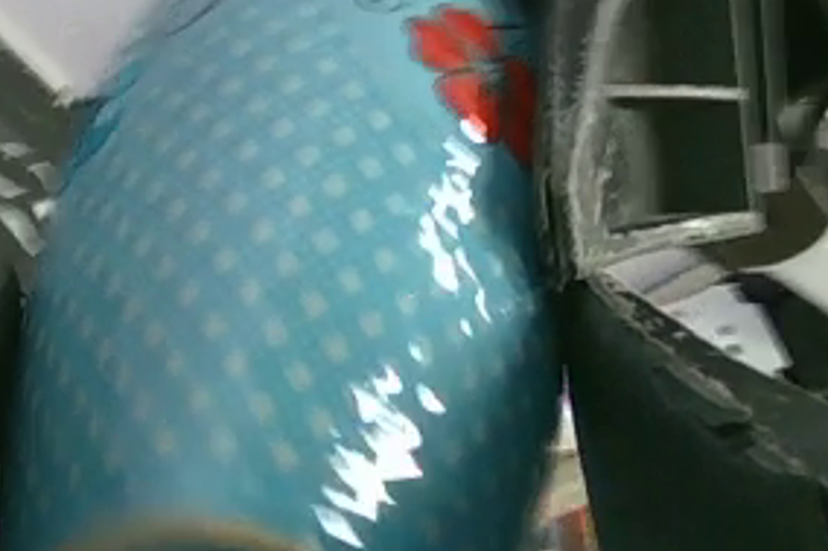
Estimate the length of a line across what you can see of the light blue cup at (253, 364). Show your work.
True size ~ 6.2 cm
Edges: (14, 400), (545, 322)
Size in pixels = sqrt((545 - 14)**2 + (400 - 322)**2) = 537 px
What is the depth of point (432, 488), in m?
0.115
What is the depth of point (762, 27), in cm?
21.7
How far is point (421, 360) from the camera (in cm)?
11.9
